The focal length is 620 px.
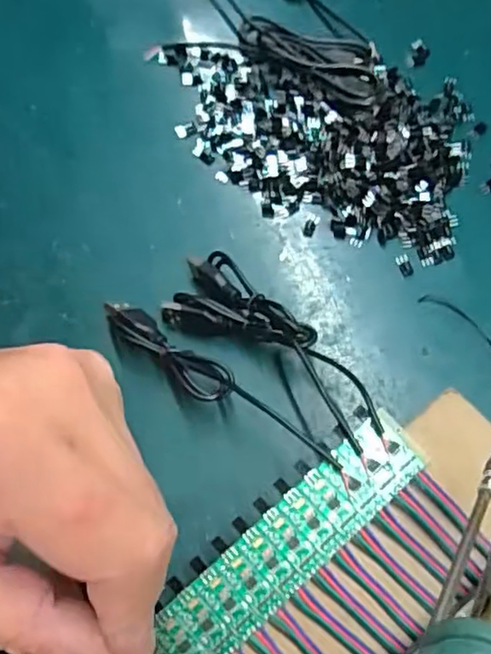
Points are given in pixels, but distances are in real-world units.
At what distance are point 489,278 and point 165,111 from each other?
210 millimetres

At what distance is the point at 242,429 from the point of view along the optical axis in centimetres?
32.7

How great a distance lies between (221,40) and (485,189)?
0.182 metres

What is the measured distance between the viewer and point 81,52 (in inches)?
16.47

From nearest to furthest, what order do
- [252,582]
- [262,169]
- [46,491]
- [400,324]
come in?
[46,491] < [252,582] < [400,324] < [262,169]

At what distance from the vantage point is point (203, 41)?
0.411 m

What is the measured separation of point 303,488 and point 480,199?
20.3cm

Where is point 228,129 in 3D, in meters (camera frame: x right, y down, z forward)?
(-0.007, -0.110, 0.384)

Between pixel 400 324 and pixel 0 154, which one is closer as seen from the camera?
pixel 400 324

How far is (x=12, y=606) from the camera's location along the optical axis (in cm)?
15.6

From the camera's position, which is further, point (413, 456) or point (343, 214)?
point (343, 214)

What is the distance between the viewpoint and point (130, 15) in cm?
42.9

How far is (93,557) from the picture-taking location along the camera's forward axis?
0.459ft

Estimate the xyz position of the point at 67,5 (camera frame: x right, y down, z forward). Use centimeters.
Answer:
(-10.4, -19.1, 43.3)

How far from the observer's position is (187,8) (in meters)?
0.428

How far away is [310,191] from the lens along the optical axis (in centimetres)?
36.5

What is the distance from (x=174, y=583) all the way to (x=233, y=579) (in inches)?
0.99

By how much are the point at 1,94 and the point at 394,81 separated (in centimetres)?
22.9

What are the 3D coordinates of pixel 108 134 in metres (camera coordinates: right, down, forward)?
(-0.075, -0.106, 0.391)

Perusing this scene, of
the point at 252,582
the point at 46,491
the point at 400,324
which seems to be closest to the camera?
the point at 46,491

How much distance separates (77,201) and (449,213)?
0.207 meters

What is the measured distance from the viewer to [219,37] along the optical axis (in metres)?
0.411

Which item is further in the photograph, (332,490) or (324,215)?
(324,215)
